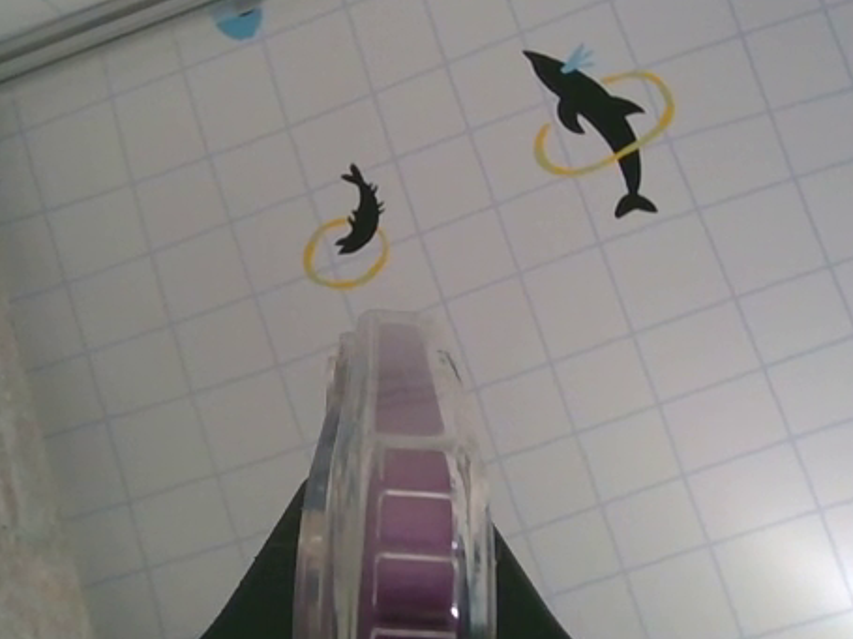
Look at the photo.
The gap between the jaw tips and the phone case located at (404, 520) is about 0.029 metres.
